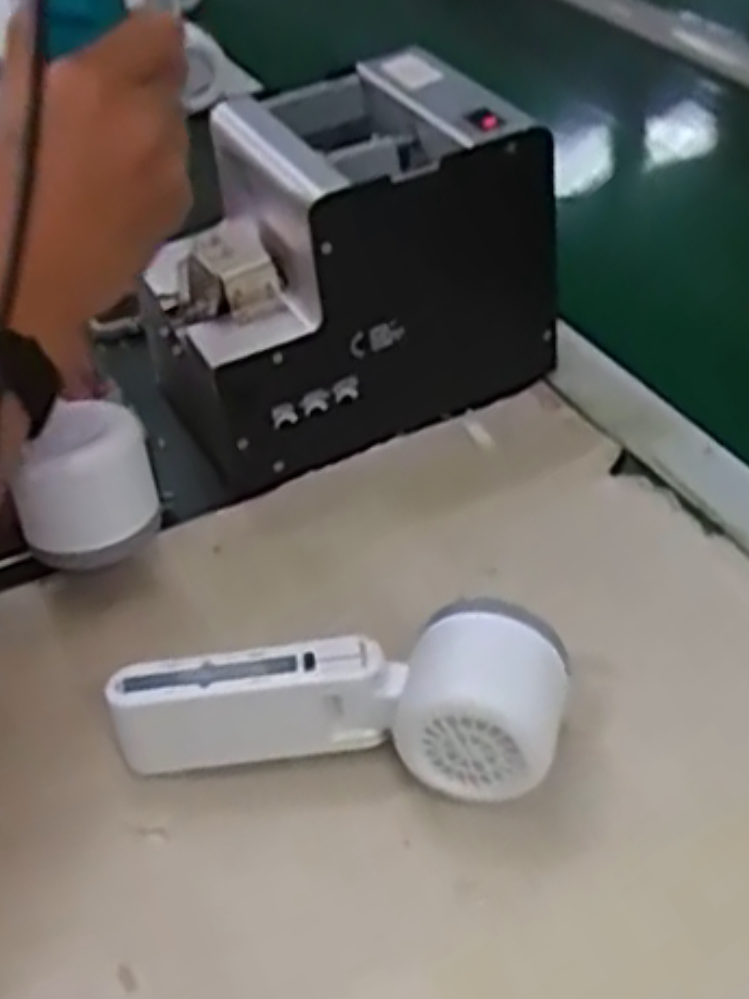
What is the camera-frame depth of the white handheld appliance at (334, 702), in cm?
49.8
